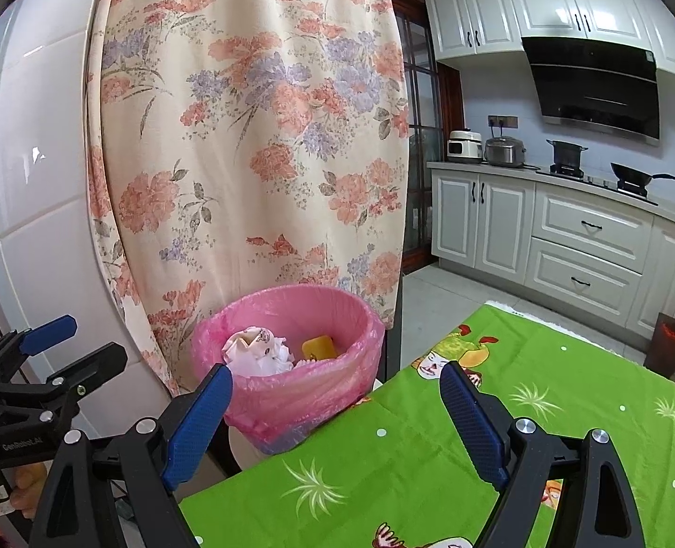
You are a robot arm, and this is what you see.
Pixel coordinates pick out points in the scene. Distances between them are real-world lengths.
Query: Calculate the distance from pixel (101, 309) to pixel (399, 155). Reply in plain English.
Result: My estimate is 70.3 centimeters.
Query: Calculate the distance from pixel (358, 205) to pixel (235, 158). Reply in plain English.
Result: My estimate is 28.8 centimeters.
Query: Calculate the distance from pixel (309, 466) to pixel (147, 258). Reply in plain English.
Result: My estimate is 38.0 centimeters.
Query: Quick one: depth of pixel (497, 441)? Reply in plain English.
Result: I'd estimate 6.4 centimeters.
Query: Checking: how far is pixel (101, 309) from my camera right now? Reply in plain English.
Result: About 35.8 centimeters.
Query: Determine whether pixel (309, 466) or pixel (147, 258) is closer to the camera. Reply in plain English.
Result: Looks like pixel (309, 466).
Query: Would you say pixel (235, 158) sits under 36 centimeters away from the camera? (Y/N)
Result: N
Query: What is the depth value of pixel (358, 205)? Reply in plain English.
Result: Pixel (358, 205) sits about 63.3 centimeters away.
